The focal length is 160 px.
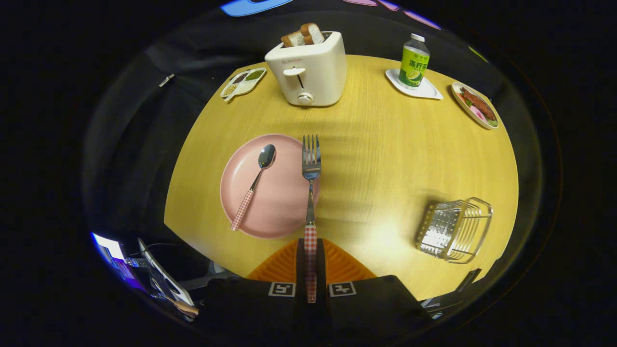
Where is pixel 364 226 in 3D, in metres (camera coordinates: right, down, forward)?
(0.085, 0.088, 0.239)

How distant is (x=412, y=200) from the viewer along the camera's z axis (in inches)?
8.96

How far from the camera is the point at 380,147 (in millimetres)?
265

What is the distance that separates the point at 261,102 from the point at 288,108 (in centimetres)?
9.9

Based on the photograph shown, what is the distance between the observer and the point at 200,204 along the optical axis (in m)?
0.332

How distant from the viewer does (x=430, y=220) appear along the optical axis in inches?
7.57

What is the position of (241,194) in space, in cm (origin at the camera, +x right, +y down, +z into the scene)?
(-14.3, 3.5, 29.7)

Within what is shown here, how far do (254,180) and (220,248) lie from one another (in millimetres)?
210

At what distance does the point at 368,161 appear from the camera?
26.4cm

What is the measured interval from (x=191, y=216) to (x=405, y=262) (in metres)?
0.513

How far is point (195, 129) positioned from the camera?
0.426m

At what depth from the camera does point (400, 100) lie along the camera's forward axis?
0.281 m

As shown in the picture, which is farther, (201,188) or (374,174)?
(201,188)

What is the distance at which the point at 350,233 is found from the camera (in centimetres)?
24.2

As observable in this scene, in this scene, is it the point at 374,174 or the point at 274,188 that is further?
the point at 274,188

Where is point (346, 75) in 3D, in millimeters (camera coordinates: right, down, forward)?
(94, -327, 336)

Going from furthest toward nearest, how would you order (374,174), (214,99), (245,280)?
1. (214,99)
2. (374,174)
3. (245,280)

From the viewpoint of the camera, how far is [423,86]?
0.863 feet

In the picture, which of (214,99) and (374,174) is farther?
(214,99)

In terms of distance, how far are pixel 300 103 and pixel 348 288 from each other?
361 millimetres

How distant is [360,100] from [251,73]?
43.0cm

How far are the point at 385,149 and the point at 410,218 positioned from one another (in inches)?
5.74

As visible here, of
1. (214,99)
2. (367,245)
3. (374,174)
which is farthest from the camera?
(214,99)
